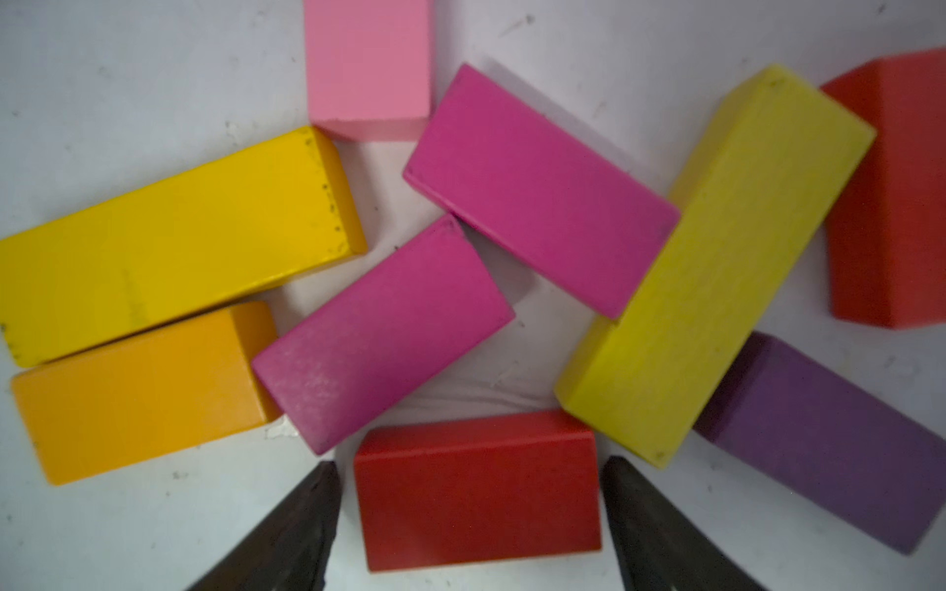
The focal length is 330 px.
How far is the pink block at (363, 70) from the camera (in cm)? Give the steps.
Physical size ≈ 3.0 cm
Edge pixels: (306, 70), (432, 70)
Apparent size = 432 - 306 = 126 px
Depth = focal length * physical size / apparent size = 330 * 3.0 / 126 = 7.9 cm
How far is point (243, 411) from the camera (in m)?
0.085
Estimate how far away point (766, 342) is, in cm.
8.3
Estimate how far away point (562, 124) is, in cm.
9.0
